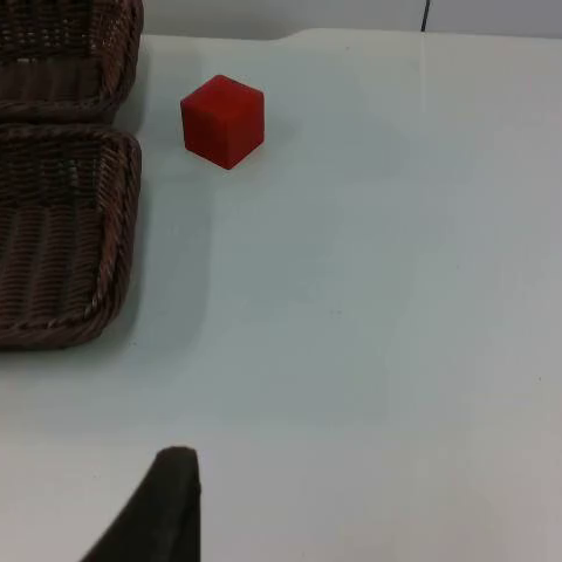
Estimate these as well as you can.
- Would you mind estimating how wide the red cube is, in centimeters?
- 7.6 cm.
- How far is the red cube from where the picture was taken, in centimeters?
- 56.2 cm.
